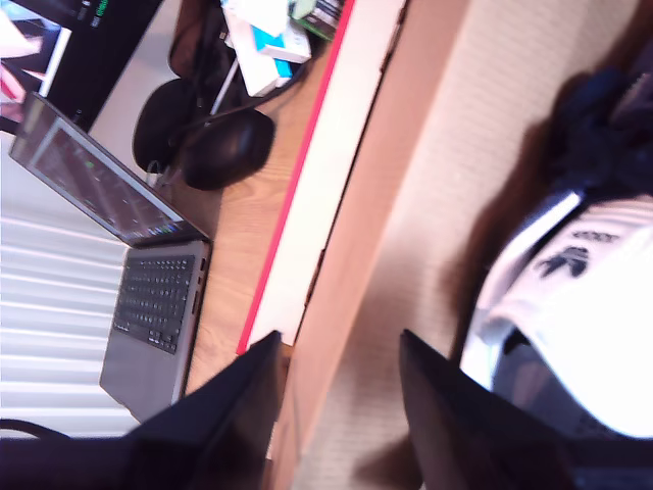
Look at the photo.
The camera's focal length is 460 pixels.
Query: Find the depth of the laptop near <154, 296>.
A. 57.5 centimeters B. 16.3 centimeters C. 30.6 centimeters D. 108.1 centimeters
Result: A
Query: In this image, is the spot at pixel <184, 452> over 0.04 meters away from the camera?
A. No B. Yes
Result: B
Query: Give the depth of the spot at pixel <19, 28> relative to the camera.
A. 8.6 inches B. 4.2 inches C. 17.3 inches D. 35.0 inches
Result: C
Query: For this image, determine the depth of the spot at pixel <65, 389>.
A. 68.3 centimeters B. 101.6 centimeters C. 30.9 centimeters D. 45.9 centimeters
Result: A
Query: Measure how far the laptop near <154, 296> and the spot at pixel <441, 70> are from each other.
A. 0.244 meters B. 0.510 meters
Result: B
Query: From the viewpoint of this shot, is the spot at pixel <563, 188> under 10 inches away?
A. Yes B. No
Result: A
